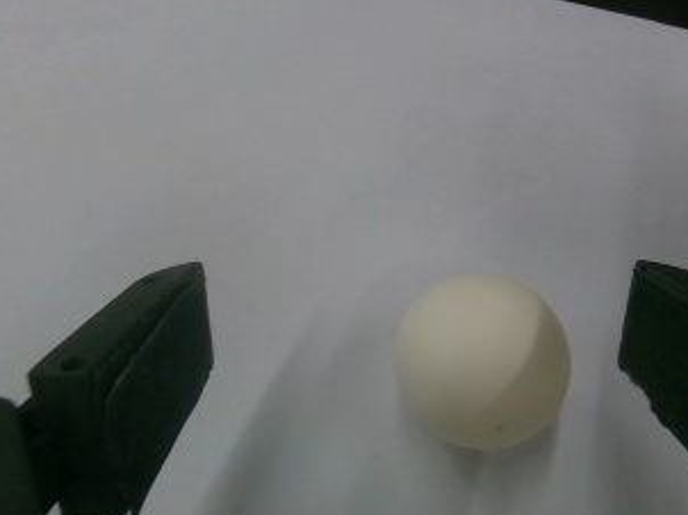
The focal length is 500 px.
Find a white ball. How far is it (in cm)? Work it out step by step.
Position in the image: (484, 349)
Endpoints: (481, 276), (481, 450)
Size in pixels = 450 − 276 = 174 px
Actual size ≈ 3.8 cm
Distance from the camera = focal length × actual size ÷ size in pixels = 500 × 3.8 ÷ 174 = 10.9 cm
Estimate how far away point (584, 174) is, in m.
0.200
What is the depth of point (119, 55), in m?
0.234
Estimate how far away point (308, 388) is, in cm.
13.3
